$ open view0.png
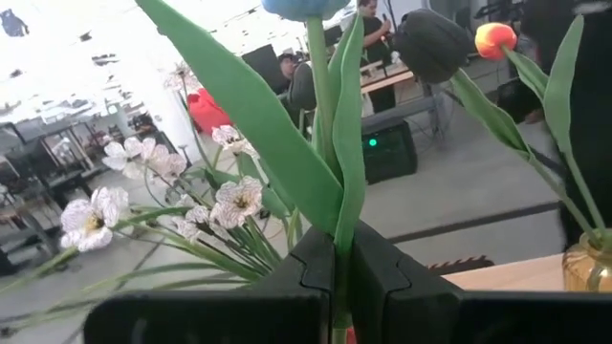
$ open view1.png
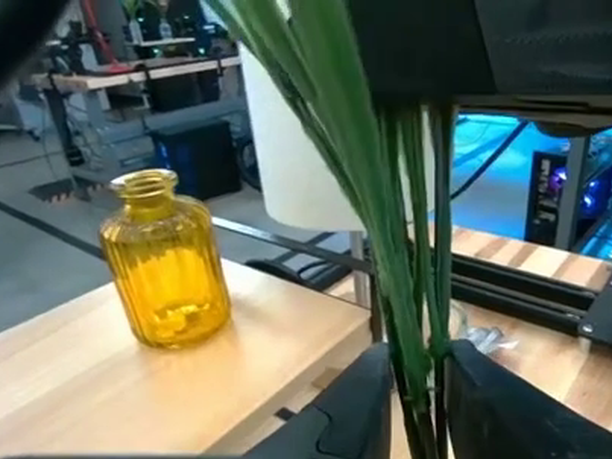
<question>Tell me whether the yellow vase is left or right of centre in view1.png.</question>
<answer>left</answer>
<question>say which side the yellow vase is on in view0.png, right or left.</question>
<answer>right</answer>
